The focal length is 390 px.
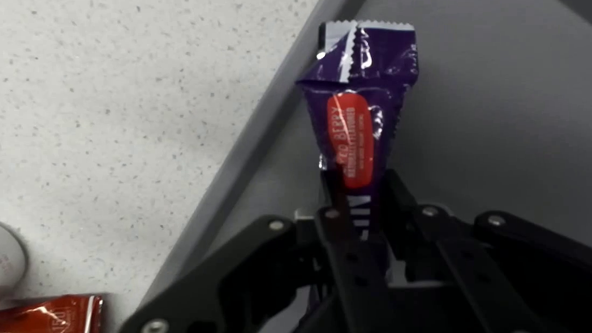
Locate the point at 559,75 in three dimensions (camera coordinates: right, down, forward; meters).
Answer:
(0.139, -0.048, 0.209)

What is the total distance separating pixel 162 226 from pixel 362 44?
0.177m

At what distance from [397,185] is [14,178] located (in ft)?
0.752

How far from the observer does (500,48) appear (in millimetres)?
204

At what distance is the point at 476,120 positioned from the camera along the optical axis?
8.62 inches

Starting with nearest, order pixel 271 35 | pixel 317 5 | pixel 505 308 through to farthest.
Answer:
pixel 505 308 → pixel 317 5 → pixel 271 35

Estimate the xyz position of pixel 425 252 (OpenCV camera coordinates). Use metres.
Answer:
(0.037, 0.024, 0.113)

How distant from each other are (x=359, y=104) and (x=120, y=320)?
24.3 centimetres

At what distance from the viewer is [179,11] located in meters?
0.201

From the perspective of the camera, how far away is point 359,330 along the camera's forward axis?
74mm

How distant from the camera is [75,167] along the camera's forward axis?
236 mm

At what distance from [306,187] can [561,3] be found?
0.161 metres

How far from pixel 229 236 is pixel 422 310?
17.8 cm

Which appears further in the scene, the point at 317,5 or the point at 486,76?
the point at 486,76

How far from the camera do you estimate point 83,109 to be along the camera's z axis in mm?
222

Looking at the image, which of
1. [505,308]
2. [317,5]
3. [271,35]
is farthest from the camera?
[271,35]

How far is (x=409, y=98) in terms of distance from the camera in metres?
0.215

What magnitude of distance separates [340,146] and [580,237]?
193 millimetres

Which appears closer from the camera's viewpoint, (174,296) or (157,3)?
(174,296)

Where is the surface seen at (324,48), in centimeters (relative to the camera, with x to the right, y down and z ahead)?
(1.0, -4.3, 14.1)

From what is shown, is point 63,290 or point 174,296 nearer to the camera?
point 174,296

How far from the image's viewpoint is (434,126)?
0.221 m

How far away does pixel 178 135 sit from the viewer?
8.96 inches
